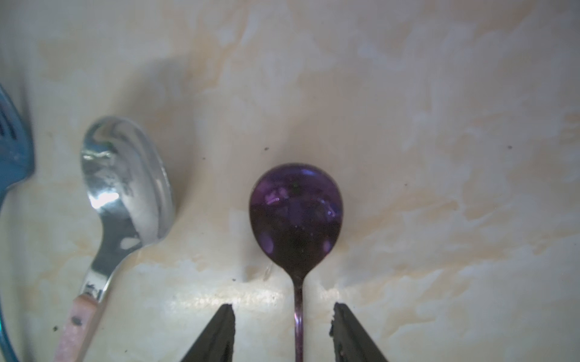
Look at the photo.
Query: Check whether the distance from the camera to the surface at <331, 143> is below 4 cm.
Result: no
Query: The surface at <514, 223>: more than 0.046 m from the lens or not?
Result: yes
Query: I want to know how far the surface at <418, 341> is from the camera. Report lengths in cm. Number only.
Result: 11.4
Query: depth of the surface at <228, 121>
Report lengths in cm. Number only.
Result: 9.0
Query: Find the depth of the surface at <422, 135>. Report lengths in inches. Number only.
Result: 3.5
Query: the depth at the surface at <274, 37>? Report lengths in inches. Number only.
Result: 3.2
